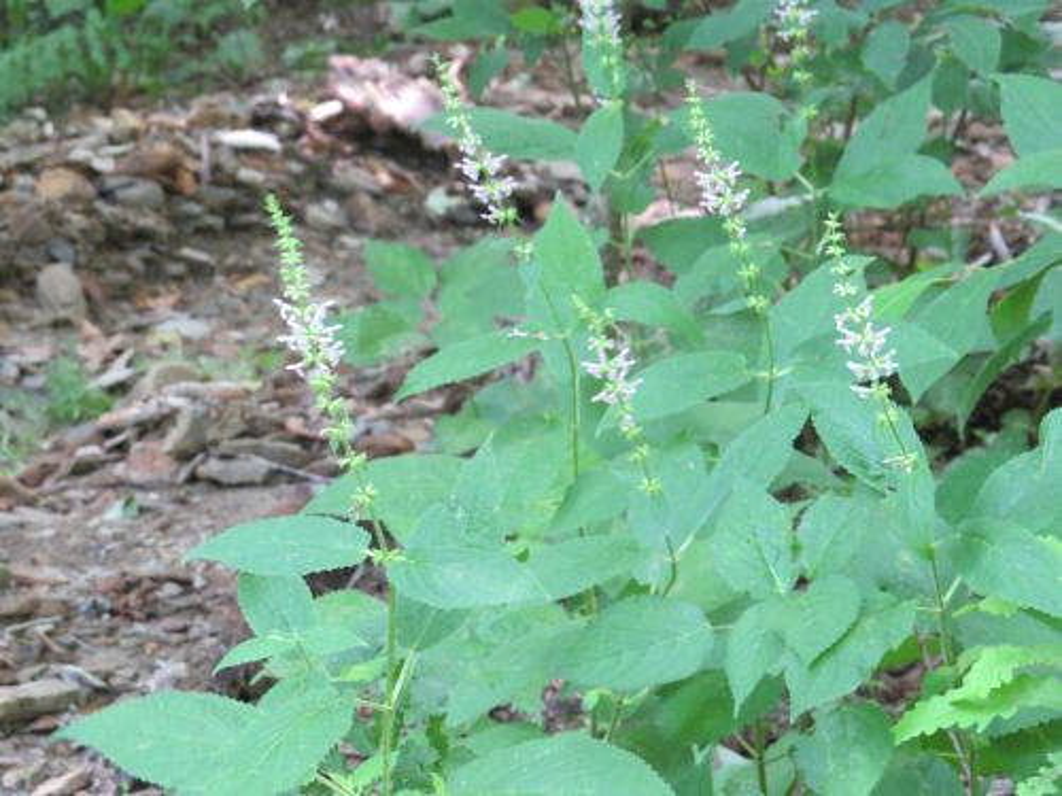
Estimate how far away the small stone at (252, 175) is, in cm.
541.4
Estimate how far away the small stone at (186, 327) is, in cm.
466.8
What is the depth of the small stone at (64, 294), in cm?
468.8
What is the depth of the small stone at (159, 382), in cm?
418.4
